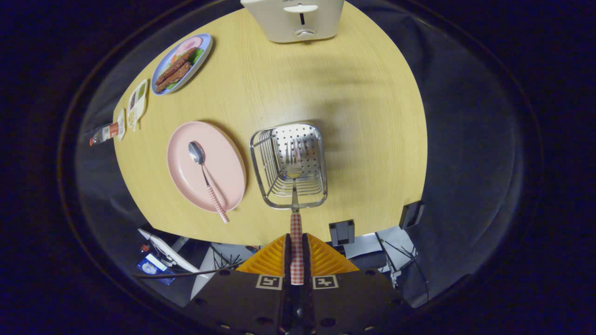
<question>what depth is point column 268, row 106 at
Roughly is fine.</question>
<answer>217 mm</answer>
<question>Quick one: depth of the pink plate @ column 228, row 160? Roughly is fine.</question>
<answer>246 mm</answer>
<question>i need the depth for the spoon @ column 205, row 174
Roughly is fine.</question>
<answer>251 mm</answer>
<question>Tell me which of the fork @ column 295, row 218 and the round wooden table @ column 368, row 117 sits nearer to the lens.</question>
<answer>the fork</answer>
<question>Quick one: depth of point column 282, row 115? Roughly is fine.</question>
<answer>222 mm</answer>
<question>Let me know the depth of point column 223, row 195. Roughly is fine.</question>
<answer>271 mm</answer>
